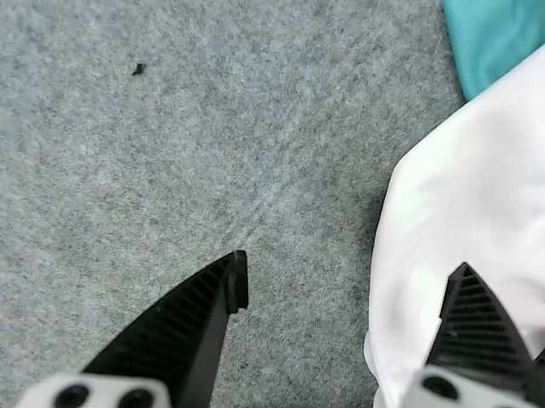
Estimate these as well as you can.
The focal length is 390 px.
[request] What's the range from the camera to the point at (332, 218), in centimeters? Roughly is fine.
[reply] 20
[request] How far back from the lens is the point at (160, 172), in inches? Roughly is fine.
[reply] 8
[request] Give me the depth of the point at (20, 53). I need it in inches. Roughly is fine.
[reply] 7
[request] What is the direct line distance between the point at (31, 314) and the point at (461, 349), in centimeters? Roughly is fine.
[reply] 22
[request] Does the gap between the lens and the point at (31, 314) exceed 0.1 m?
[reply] yep
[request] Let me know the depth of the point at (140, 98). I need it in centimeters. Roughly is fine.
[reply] 18
